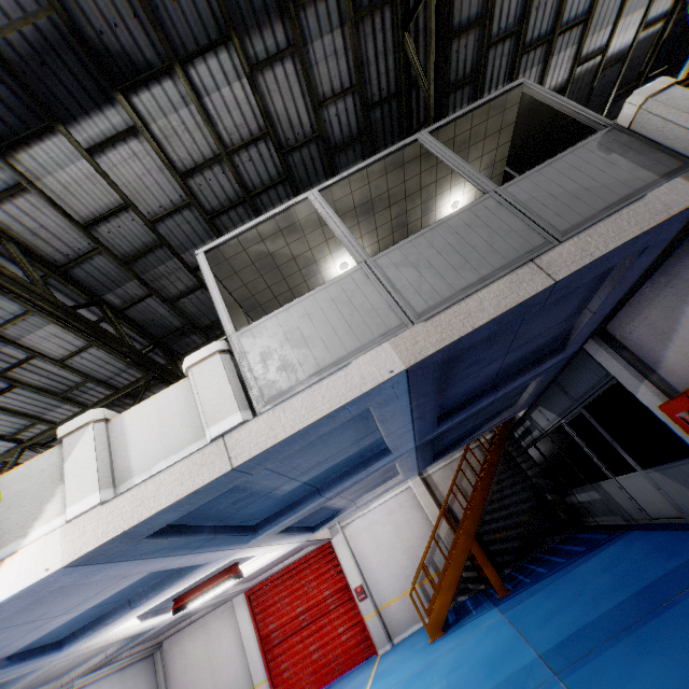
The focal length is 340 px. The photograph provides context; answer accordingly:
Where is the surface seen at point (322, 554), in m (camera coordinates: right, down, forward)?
(-0.87, 8.27, 13.54)

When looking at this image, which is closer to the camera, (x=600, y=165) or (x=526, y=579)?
(x=600, y=165)

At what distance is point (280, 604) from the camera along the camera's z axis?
13.1 metres

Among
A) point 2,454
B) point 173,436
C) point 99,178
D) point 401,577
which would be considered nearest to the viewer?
point 173,436

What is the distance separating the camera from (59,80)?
15.3ft

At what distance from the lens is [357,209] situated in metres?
6.04

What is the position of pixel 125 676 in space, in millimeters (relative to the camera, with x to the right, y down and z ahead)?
(-7363, 11162, 11578)

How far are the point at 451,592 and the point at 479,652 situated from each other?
10.1 feet

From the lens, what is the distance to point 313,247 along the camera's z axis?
6.23 metres

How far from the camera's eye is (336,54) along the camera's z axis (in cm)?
594

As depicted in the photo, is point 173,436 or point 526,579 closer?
point 173,436

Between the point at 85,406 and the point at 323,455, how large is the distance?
7.97 metres

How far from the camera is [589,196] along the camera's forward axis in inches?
168

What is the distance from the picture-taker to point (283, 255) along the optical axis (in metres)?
6.06

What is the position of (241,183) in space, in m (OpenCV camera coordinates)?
(-2.03, -3.17, 6.79)

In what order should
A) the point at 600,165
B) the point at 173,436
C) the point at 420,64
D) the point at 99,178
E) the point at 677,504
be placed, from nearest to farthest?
the point at 173,436 → the point at 600,165 → the point at 99,178 → the point at 420,64 → the point at 677,504

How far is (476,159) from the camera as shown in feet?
21.2

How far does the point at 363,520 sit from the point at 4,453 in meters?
11.6

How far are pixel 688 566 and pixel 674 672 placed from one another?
2765mm

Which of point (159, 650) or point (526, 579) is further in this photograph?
point (159, 650)

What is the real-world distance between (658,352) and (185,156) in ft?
29.6

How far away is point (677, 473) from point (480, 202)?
6.99 metres

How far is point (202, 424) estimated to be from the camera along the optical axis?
153 inches
